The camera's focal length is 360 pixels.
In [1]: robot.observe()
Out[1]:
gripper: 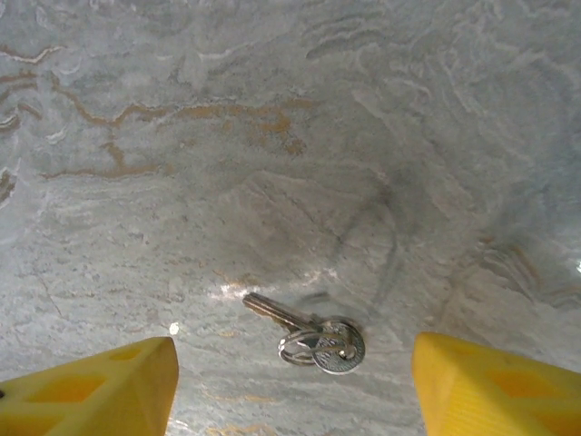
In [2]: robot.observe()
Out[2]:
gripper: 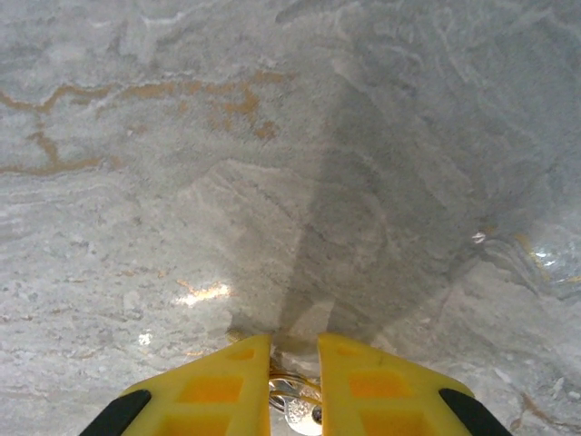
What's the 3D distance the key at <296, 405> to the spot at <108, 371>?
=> 59mm or so.
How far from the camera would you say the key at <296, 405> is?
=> The camera is 102mm from the key at <296, 405>.
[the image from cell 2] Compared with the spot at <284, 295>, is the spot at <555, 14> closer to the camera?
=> yep
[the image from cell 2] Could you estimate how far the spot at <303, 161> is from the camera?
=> Depth: 79mm.
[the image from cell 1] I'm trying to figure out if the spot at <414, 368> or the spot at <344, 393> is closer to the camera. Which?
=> I'd say the spot at <414, 368>.
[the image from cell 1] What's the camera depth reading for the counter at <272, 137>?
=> Somewhere near 93mm.
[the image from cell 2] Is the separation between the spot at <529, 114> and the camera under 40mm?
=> nope
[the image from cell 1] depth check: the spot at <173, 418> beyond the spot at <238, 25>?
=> yep
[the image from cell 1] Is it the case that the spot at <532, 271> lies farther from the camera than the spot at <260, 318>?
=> nope
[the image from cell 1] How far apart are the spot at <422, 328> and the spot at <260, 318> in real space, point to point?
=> About 49mm.
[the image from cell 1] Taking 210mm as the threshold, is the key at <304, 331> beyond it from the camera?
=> nope
